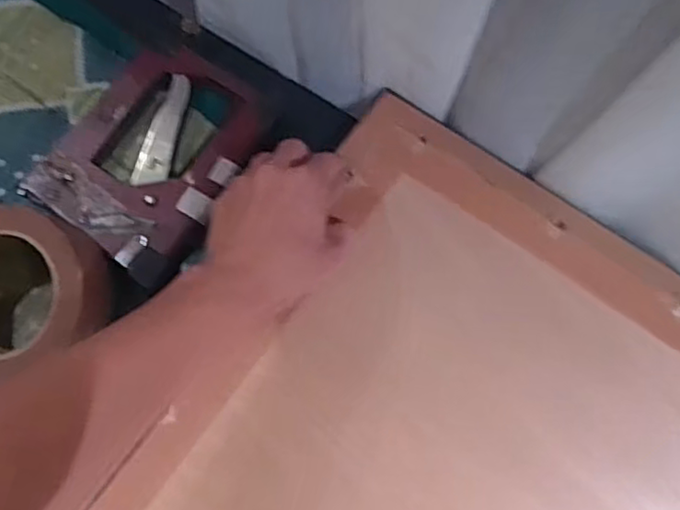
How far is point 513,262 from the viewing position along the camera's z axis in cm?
46.1

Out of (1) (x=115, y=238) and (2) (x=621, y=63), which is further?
(1) (x=115, y=238)

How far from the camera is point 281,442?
16.65 inches

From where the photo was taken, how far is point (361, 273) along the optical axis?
0.45 metres

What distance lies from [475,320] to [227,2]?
0.937ft

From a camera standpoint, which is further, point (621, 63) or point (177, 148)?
point (177, 148)

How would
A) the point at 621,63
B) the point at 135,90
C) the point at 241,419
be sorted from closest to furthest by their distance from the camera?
1. the point at 621,63
2. the point at 241,419
3. the point at 135,90

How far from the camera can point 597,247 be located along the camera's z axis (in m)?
0.46

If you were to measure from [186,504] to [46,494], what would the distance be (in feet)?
0.54

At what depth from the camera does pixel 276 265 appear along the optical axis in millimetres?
358

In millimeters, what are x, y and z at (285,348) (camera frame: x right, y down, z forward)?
(-36, 62, 438)

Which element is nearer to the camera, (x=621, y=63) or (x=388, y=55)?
(x=621, y=63)

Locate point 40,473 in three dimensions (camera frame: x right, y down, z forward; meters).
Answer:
(-0.117, 0.086, 0.254)

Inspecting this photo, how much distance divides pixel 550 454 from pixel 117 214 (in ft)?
1.09

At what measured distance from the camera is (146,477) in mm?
411

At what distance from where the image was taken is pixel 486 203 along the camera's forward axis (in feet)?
1.57

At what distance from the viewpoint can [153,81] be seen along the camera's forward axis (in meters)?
0.48

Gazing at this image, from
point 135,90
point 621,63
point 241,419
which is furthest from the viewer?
point 135,90

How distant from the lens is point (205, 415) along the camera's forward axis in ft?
1.39

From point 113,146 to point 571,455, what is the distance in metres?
0.38

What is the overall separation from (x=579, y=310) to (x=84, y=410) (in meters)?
0.32

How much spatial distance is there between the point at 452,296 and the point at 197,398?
0.601ft

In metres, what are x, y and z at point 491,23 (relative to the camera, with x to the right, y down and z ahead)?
(0.088, -0.134, 0.384)
